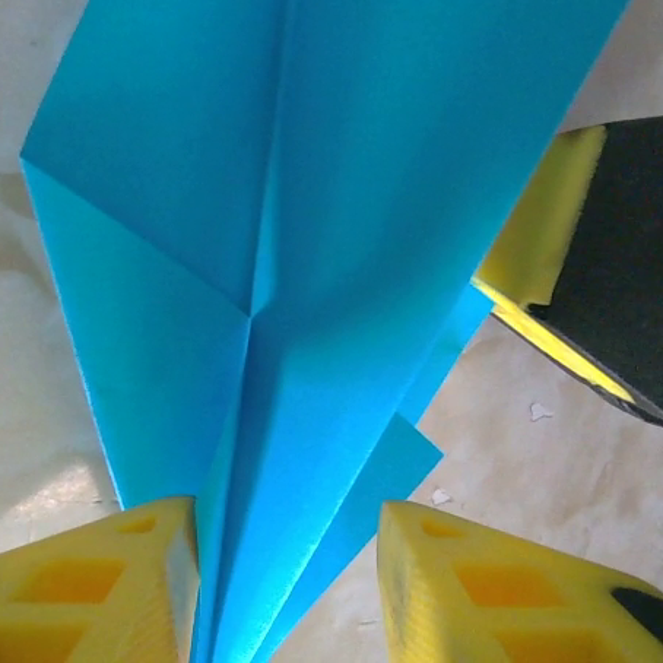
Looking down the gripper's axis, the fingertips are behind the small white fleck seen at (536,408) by 9.6 centimeters.
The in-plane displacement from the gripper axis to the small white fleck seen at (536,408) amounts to 8.6 centimeters to the right and 4.3 centimeters down.
